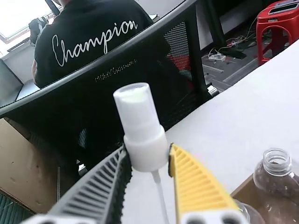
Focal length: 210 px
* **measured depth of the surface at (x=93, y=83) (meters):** 0.408
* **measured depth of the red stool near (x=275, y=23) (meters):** 1.266
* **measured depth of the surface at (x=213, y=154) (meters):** 0.330
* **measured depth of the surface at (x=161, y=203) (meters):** 0.304
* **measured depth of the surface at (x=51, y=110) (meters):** 0.422
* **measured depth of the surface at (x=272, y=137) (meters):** 0.308
